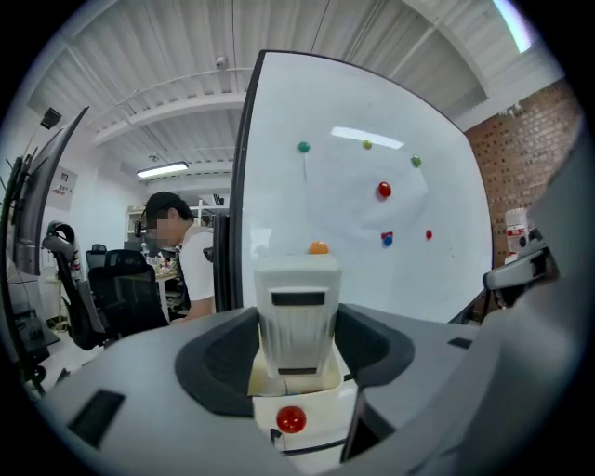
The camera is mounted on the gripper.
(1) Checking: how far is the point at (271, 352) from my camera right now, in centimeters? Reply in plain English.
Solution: Relative to the camera, the point at (271, 352) sits at a depth of 9.6 cm.
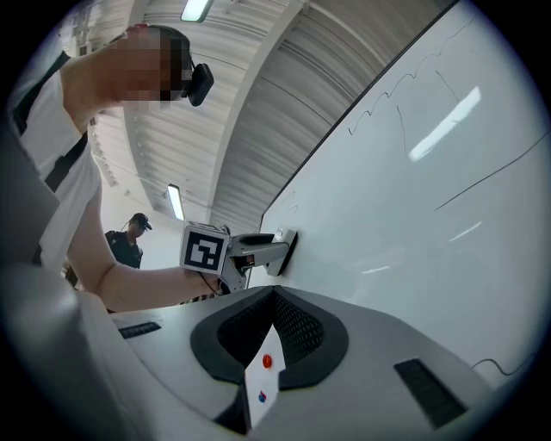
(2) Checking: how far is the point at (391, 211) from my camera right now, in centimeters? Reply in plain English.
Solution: Relative to the camera, the point at (391, 211) sits at a depth of 11.8 cm.
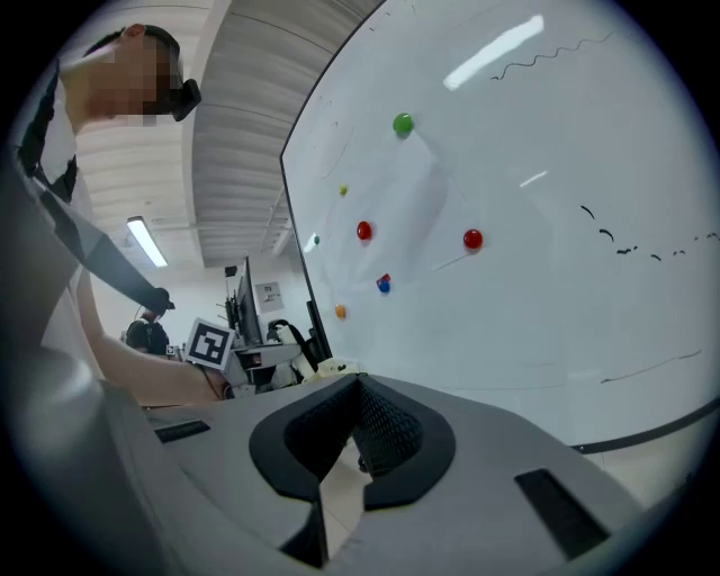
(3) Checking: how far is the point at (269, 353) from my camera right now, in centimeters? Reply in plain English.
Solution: Relative to the camera, the point at (269, 353) sits at a depth of 25.1 cm.
